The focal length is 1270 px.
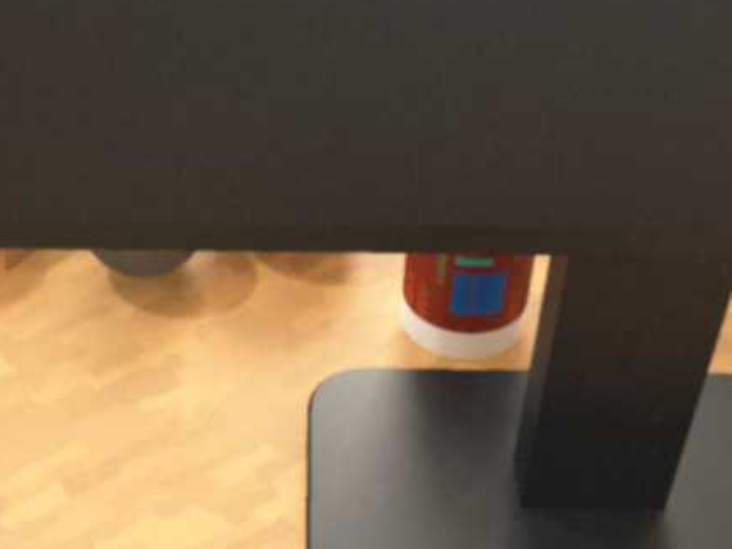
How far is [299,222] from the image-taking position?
392mm

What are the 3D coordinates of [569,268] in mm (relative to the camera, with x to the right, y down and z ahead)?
(65, -2, 420)

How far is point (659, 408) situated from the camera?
18.19 inches

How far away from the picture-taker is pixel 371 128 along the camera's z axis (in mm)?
372

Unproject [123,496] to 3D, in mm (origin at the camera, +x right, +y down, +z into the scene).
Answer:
(-97, 89, 502)

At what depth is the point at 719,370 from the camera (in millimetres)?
575

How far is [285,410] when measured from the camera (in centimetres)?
54.4

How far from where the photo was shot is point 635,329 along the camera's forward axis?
0.438 meters

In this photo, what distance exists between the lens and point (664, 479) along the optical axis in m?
0.486

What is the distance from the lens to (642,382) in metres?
0.454

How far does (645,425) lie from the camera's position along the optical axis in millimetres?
467

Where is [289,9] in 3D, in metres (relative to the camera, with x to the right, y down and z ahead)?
(-0.021, -0.071, 0.347)
